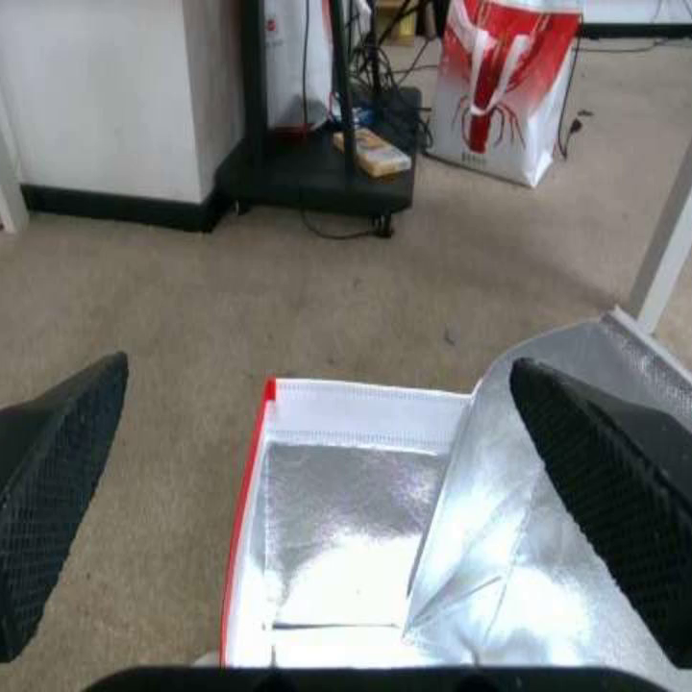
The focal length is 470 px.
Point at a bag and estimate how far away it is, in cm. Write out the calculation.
Pixel: (505, 68)
Opposite edges: (439, 72), (564, 95)
Apparent size = sqrt((564 - 439)^2 + (95 - 72)^2) = 127 px
Physical size ≈ 28.5 cm
Depth = focal length * physical size / apparent size = 470 * 28.5 / 127 = 105.5 cm
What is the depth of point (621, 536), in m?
0.085
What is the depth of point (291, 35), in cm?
98.0
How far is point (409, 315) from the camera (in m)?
0.780
